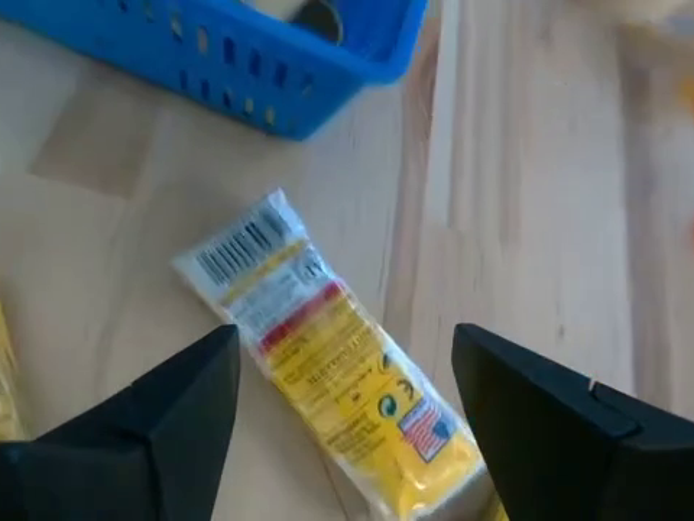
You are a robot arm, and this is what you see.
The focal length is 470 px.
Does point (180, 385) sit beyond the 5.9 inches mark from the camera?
no
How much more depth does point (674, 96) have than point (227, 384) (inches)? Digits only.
5.3
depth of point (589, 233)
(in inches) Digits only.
7.3
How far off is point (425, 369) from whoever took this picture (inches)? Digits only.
5.9
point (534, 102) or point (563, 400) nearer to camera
point (563, 400)
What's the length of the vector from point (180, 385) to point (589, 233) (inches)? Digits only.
6.6
